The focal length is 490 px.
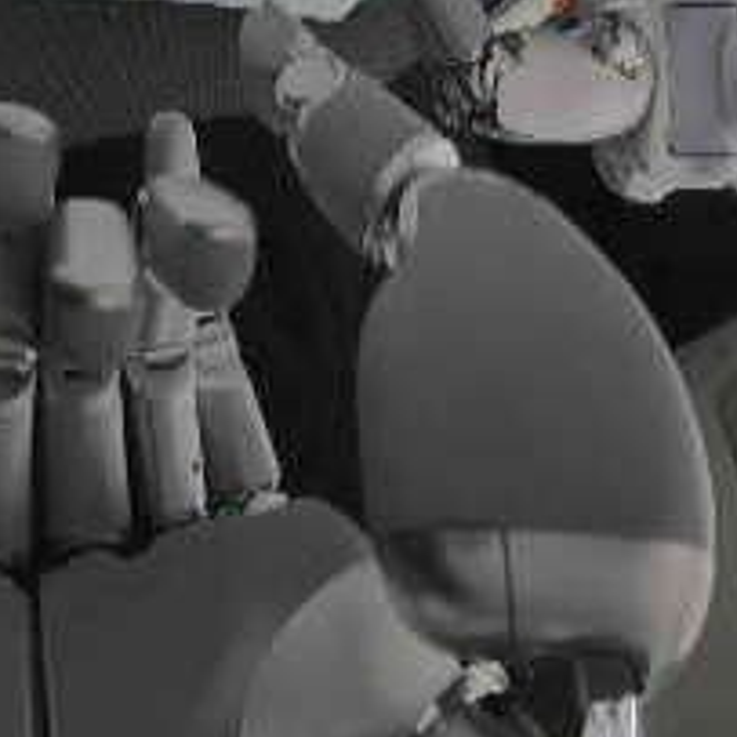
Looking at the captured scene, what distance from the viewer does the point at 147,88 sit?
0.825 ft

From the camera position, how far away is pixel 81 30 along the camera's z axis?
16.8cm

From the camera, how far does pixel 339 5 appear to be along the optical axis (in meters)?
0.32

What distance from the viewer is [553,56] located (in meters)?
0.17

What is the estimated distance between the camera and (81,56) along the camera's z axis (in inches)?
7.21
